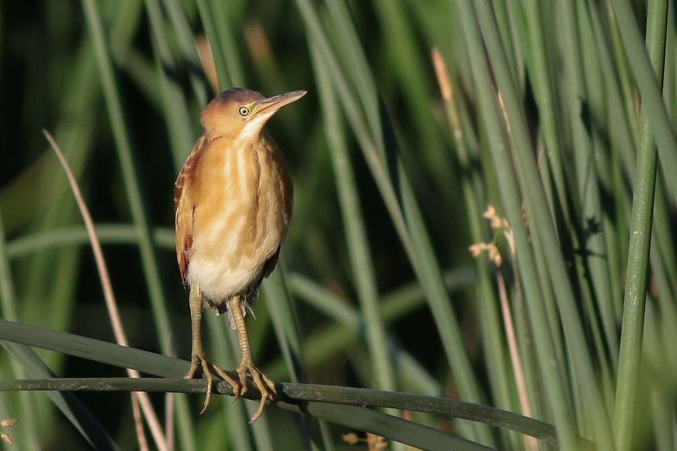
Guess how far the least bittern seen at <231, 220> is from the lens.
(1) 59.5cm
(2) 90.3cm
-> (2)
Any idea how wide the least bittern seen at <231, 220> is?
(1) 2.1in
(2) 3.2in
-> (2)
